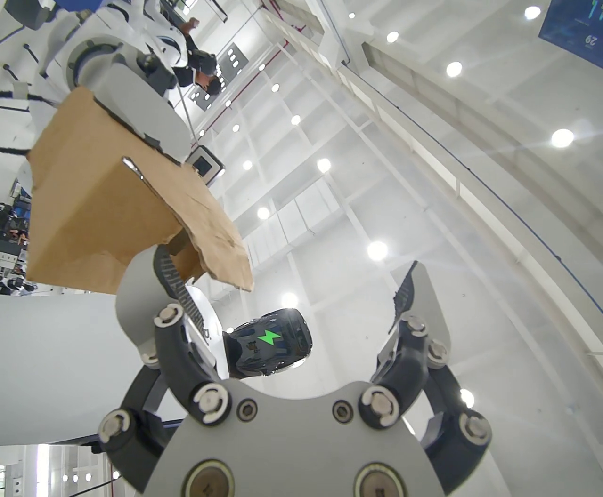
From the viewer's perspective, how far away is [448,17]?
13.394 feet

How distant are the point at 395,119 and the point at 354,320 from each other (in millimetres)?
4364

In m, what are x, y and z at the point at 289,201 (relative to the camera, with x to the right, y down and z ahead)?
(-0.135, -1.570, 6.731)

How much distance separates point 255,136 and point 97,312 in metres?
7.976

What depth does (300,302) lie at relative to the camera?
227.38 inches

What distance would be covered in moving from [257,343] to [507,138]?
17.551 ft

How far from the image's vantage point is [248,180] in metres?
7.016

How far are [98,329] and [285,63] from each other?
9265 millimetres

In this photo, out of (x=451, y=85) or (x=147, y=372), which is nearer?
(x=147, y=372)

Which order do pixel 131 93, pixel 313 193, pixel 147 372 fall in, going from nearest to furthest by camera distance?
pixel 147 372, pixel 131 93, pixel 313 193

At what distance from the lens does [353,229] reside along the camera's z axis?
17.775ft

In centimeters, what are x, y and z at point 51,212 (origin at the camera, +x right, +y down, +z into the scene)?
(-11.5, -2.0, 10.0)

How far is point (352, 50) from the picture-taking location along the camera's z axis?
17.085ft

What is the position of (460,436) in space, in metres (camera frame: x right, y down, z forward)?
(0.048, 0.053, 0.060)

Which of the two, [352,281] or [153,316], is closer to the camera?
[153,316]

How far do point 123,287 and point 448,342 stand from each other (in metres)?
0.126

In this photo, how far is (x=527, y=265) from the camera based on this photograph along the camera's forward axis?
3.208 metres

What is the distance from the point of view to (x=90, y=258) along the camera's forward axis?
4.41 inches

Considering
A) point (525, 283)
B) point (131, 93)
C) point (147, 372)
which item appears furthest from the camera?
point (525, 283)

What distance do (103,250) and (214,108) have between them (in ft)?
30.787

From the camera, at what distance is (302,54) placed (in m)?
6.718

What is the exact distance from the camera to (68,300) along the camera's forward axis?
333mm

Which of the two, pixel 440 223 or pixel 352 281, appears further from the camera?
pixel 352 281
